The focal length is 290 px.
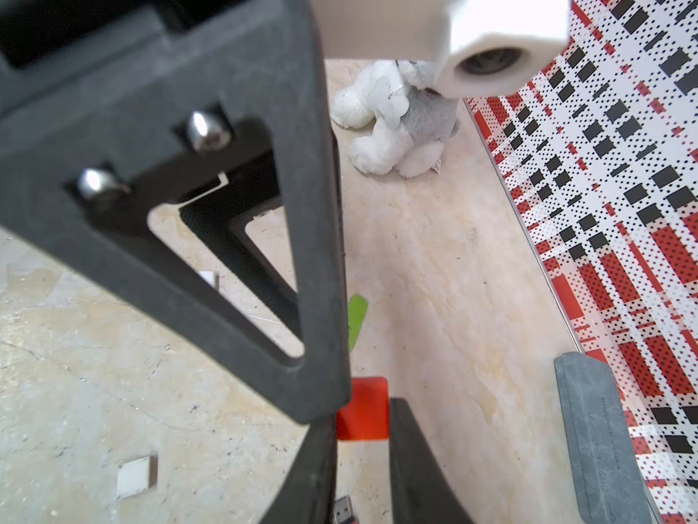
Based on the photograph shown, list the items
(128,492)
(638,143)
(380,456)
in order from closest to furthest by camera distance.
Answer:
1. (128,492)
2. (380,456)
3. (638,143)

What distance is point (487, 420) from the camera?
0.306 metres

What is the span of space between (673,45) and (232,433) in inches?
24.54

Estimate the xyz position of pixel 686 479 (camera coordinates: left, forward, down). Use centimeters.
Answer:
(-41.9, 34.9, 25.2)

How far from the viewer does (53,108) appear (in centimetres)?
5.0

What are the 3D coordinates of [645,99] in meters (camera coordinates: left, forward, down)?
(-0.394, 0.368, -0.200)

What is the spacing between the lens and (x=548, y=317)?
40.9 centimetres

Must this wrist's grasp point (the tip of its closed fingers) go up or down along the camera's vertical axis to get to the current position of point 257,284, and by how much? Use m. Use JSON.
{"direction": "up", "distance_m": 0.041}

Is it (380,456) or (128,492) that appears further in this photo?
(380,456)

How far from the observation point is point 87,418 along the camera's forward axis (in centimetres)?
20.0

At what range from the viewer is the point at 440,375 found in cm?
30.8

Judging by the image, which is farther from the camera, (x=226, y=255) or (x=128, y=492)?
(x=128, y=492)

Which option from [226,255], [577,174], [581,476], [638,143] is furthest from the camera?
[577,174]

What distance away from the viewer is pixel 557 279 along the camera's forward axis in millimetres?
481

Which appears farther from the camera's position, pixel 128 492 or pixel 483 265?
pixel 483 265

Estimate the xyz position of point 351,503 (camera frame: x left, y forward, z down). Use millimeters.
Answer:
(-3, 233, 177)

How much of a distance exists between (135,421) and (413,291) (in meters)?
0.269

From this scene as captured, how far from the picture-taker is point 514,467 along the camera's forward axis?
295 mm

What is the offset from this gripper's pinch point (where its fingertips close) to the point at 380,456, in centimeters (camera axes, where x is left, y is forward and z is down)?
(-2.3, 15.8, 10.7)

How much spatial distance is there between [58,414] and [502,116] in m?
0.711

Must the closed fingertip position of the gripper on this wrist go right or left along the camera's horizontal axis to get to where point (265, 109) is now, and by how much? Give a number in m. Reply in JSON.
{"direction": "left", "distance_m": 0.019}

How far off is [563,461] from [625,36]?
1.705ft

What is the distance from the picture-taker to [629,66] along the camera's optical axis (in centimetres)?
38.2

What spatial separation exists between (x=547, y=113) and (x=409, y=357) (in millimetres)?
468

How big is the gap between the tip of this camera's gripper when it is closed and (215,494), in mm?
177

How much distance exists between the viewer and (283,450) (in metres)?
0.231

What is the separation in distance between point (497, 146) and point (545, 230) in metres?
0.190
